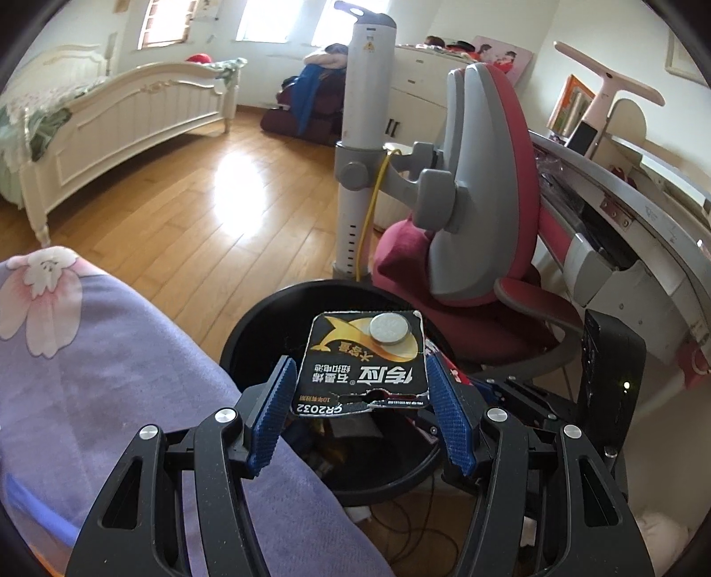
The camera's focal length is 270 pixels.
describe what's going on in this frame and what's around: A black gripper with blue ridged finger pads is holding a CR2032 battery card, with a round silver disc on top, over a round black bin. A pink and grey chair and a desk are on the right, and a lilac floral fabric fills the lower left. Behind them are a white bed, a white cabinet and bright windows.
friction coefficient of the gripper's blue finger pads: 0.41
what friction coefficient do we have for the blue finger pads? The friction coefficient given for the blue finger pads is 0.41.
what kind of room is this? bedroom with a desk area
Which is farther out, the round black plastic waste bin at [258, 320] or the point at [503, 336]? The point at [503, 336] is deeper.
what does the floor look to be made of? It looks like wood, laid in glossy light-brown planks.
Can you tell me whether the point at [294, 340] or the point at [251, 220] is closer to the camera? The closer one is the point at [294, 340].
